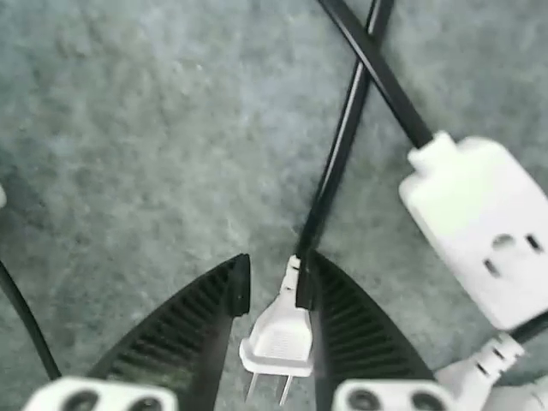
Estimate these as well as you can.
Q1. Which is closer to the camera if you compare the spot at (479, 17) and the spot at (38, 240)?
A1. spot at (479, 17)

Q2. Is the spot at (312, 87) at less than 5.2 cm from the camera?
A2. no

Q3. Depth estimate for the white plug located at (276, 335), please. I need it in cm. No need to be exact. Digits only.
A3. 12

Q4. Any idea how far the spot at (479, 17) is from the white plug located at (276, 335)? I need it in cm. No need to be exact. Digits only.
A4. 10

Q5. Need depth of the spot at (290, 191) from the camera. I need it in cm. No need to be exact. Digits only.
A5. 11

